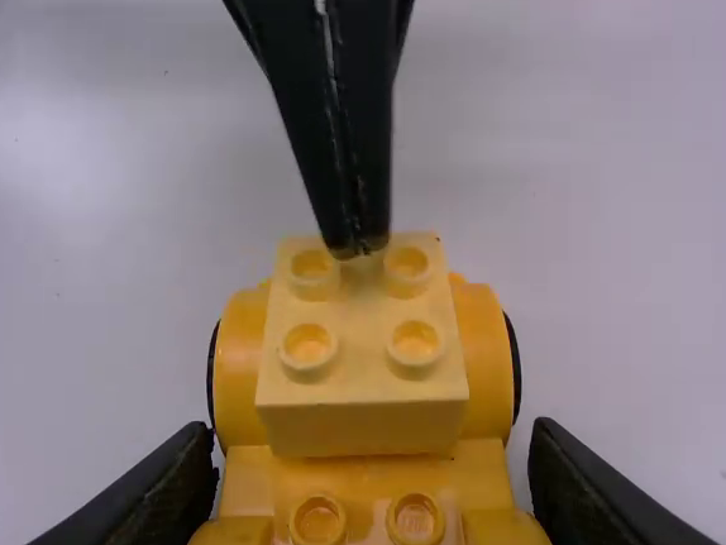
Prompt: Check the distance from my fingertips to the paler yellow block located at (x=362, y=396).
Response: The fingertips are 0.9 in from the paler yellow block located at (x=362, y=396).

